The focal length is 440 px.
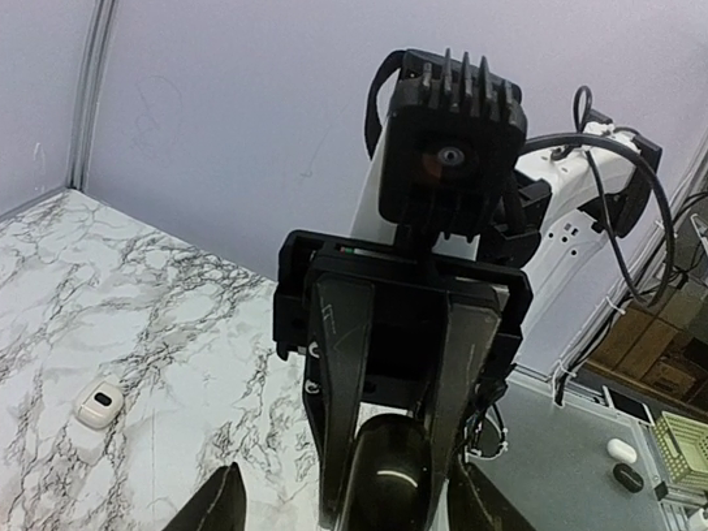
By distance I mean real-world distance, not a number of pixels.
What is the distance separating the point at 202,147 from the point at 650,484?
3.244 feet

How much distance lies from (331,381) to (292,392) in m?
0.428

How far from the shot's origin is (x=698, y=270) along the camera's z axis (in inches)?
25.07

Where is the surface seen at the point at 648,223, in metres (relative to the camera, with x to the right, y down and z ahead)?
(0.490, -0.068, 0.617)

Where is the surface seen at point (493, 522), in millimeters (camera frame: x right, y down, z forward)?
(25, 45, 66)

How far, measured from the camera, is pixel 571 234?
440 mm

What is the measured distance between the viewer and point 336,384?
0.129 metres

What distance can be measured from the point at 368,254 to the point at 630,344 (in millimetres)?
2987

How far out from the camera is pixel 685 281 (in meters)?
0.643

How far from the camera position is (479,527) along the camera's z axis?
70 mm

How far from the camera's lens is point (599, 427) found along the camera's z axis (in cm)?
69.4

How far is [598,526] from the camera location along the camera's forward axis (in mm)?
489

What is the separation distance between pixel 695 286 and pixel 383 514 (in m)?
0.852

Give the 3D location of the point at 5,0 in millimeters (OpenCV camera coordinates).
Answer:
(-482, -368, 398)

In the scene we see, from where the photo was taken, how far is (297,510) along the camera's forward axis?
39.4 centimetres

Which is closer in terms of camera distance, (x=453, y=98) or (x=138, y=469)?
(x=453, y=98)

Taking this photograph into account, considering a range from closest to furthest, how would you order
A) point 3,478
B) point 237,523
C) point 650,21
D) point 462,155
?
point 237,523 → point 462,155 → point 3,478 → point 650,21

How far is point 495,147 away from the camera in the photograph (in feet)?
0.354

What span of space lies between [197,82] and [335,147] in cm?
25.9

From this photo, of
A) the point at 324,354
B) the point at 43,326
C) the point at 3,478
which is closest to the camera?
the point at 324,354

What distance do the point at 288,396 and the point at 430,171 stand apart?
1.496 feet

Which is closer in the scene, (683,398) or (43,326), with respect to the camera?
(43,326)

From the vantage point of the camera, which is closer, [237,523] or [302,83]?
[237,523]
